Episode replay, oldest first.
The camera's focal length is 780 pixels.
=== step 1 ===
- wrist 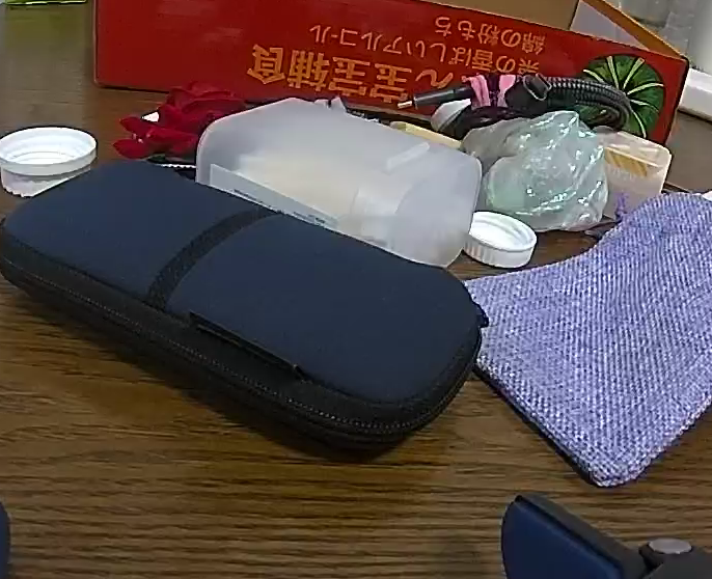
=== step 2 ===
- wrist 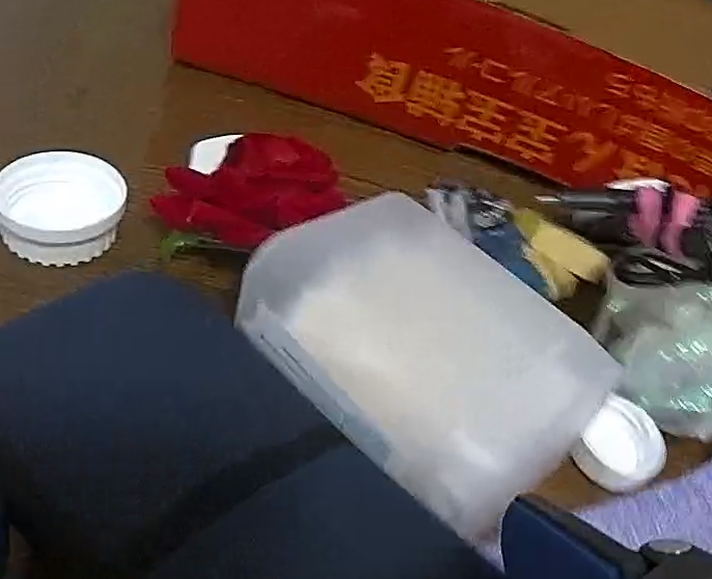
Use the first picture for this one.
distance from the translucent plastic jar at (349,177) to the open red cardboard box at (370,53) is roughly 0.175 m
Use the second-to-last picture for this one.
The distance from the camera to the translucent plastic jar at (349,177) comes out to 0.245 m.
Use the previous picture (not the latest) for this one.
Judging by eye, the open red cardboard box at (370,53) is 0.395 m from the camera.
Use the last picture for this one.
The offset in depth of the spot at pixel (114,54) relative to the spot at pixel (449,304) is 0.140 m.
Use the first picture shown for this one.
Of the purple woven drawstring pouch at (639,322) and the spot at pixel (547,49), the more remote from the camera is the spot at pixel (547,49).
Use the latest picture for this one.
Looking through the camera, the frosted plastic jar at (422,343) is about 0.178 m away.
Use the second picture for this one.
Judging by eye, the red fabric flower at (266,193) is 0.225 m from the camera.
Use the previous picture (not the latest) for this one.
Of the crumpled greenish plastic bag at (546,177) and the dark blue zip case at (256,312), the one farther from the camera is the crumpled greenish plastic bag.
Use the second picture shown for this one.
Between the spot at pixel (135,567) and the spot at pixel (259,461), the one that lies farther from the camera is the spot at pixel (259,461).
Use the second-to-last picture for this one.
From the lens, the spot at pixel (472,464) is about 0.197 m away.
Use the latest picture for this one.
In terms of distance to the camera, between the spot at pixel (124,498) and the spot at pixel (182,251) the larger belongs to the spot at pixel (182,251).
